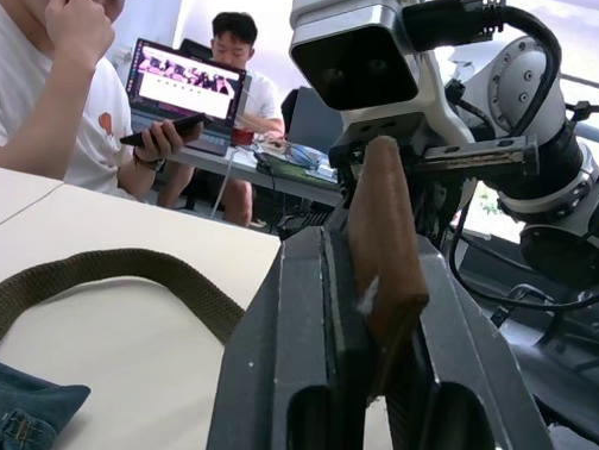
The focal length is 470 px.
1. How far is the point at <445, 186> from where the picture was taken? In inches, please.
7.6 inches.
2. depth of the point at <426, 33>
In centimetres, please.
16.8 centimetres.
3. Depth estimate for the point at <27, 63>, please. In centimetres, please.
84.4 centimetres.
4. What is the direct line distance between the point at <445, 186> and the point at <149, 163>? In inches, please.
33.8 inches.
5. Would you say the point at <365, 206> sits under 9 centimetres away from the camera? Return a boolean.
True
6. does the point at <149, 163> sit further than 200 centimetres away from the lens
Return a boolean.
False
